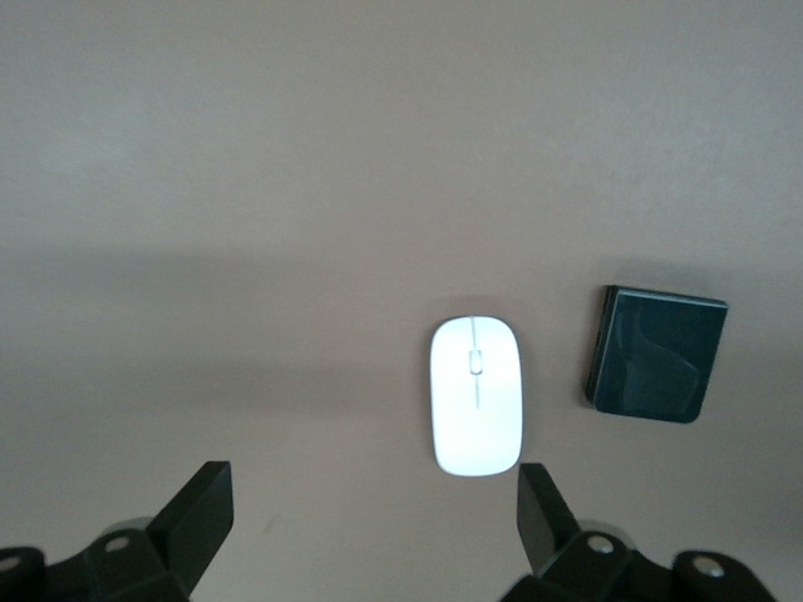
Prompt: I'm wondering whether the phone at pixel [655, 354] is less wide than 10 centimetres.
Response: yes

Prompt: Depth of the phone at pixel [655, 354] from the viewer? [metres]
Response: It's 0.316 metres away.

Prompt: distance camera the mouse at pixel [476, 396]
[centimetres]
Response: Looks like 31.3 centimetres.

